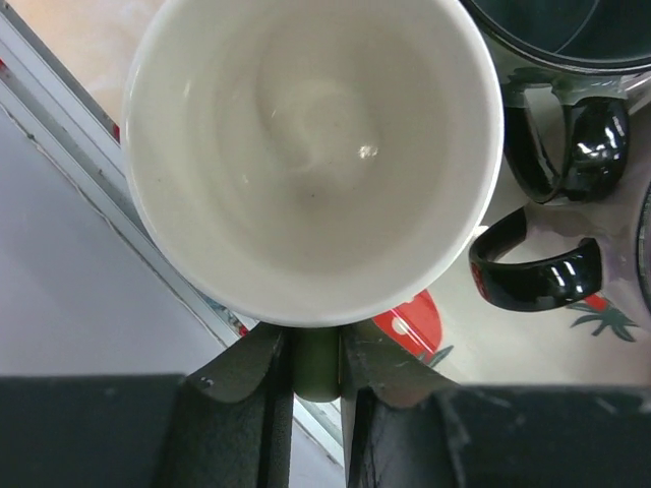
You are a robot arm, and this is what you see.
Is the spot at (211, 286) further away from the camera than the spot at (333, 66)?
Answer:
no
Of the spot at (54, 147) and the spot at (620, 369), is the latter farther from the camera?
Answer:
no
between the spot at (541, 255) and the spot at (582, 82) which is further from camera
Answer:
the spot at (541, 255)
